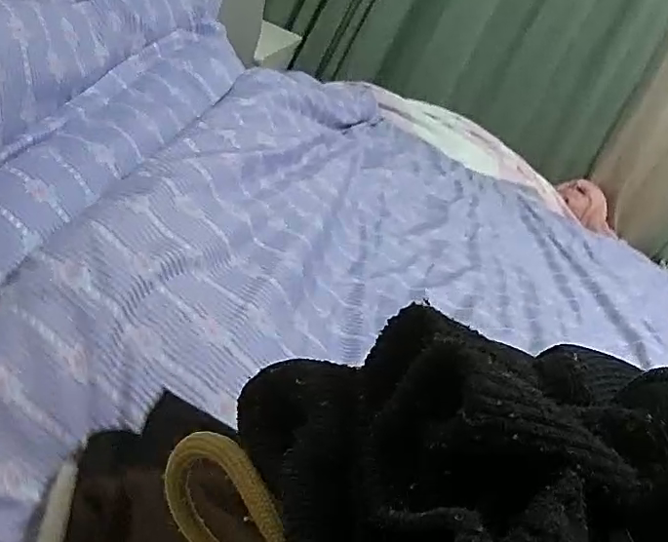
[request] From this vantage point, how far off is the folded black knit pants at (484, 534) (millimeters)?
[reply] 80
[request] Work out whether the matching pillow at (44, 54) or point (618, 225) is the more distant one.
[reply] point (618, 225)
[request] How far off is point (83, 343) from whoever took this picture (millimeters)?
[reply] 442
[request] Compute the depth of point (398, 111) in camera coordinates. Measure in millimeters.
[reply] 1650
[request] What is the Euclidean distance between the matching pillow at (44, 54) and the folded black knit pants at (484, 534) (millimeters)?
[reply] 703
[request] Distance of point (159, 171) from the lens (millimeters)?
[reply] 611
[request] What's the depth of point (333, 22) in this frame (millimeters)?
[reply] 2068
